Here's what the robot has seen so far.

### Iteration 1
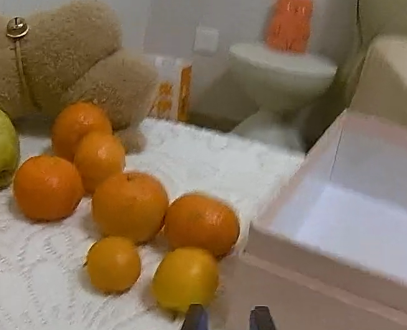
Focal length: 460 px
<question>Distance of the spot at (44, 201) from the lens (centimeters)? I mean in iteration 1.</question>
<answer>28.9 cm</answer>

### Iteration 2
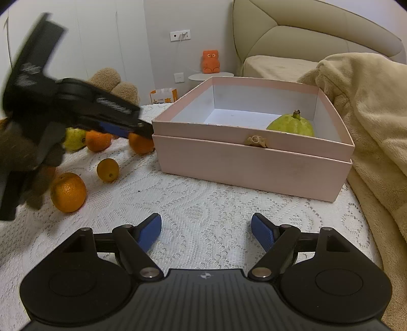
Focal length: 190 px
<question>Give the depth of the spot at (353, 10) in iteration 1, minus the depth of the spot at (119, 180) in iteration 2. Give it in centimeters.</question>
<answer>142.5 cm</answer>
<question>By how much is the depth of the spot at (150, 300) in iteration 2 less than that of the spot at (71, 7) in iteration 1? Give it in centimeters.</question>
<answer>32.6 cm</answer>
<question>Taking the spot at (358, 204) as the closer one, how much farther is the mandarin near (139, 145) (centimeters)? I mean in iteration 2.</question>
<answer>8.3 cm</answer>
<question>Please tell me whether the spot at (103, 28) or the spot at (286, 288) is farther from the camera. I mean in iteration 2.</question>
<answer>the spot at (103, 28)</answer>
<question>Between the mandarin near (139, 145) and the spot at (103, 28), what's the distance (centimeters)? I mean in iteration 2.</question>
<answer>119.1 cm</answer>
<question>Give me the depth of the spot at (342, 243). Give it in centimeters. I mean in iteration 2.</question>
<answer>6.7 cm</answer>
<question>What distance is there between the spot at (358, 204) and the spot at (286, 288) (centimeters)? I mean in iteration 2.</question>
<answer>18.8 cm</answer>
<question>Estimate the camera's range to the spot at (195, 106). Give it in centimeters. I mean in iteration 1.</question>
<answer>196.9 cm</answer>
